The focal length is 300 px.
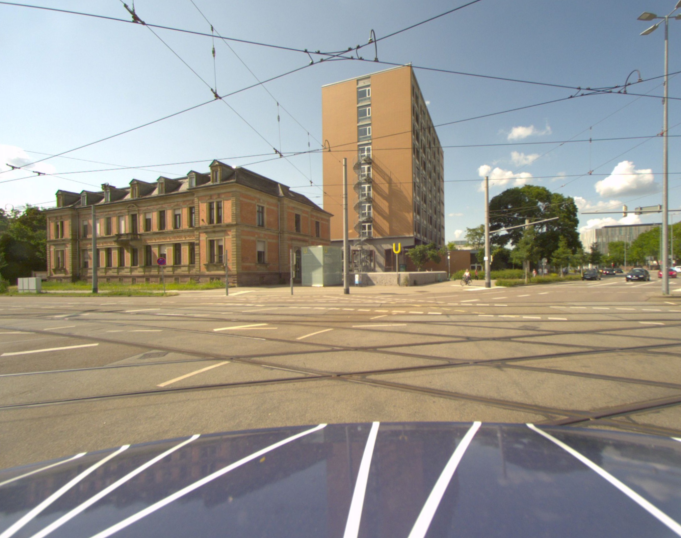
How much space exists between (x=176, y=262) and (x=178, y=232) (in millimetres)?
3614

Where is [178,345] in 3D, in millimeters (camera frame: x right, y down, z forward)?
(-3708, 1788, 7519)

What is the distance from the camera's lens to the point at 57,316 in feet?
45.4

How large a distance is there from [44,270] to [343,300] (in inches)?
2412

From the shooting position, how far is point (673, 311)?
1011cm

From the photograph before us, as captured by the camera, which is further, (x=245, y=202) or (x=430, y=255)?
(x=430, y=255)

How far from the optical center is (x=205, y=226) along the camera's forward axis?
34.6 meters

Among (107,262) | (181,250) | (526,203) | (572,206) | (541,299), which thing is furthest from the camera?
(526,203)

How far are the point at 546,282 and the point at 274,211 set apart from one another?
34032mm

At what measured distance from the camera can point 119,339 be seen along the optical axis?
851 cm

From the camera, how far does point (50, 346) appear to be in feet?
26.1

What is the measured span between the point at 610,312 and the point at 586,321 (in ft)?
9.77

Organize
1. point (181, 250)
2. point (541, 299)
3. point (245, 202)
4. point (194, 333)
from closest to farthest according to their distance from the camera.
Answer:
point (194, 333), point (541, 299), point (245, 202), point (181, 250)

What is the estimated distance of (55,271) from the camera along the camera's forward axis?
48.8 meters

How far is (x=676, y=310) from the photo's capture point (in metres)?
10.4

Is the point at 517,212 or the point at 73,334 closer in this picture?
the point at 73,334

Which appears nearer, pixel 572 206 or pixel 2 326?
pixel 2 326

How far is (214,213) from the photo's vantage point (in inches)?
1364

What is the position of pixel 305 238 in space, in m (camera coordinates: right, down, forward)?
(-4.45, -4.15, 42.38)

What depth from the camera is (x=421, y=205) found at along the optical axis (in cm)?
5831

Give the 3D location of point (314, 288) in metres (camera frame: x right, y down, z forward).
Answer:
(-2.31, 1.87, 29.36)

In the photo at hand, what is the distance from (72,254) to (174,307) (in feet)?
138

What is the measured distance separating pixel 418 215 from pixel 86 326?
51892mm
